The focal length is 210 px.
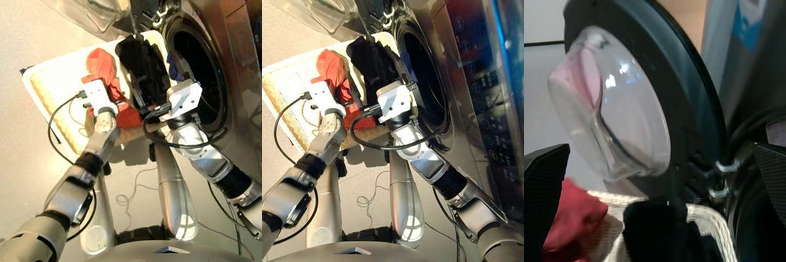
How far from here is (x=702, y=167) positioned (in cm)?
28.4

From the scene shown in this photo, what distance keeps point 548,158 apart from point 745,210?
0.811ft

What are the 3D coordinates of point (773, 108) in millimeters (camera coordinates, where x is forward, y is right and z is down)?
(178, 96, -18)

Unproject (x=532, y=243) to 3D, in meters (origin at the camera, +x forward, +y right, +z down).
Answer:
(0.069, -0.042, 0.039)

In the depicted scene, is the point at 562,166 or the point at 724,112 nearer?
the point at 562,166

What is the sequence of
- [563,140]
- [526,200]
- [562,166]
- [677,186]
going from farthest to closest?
[563,140], [677,186], [562,166], [526,200]

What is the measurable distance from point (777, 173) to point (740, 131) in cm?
15.8

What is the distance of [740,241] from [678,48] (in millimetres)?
249

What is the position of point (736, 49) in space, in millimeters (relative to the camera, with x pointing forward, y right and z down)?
(222, 84, -83)

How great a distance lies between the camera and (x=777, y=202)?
0.088 m

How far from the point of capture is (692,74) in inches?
9.12

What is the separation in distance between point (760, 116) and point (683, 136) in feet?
0.335

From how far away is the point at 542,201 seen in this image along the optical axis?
7.7 cm

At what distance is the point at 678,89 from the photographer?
0.803ft

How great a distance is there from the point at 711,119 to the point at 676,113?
0.043 metres

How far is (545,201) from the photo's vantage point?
0.079 m

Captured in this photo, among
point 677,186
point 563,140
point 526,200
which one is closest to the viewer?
point 526,200

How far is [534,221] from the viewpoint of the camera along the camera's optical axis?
71 mm

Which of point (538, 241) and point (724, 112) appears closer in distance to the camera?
point (538, 241)

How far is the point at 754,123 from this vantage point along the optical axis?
0.209 meters

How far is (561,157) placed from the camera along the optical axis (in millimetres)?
93

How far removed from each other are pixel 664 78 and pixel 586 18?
15.5 cm

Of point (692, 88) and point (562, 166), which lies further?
point (692, 88)
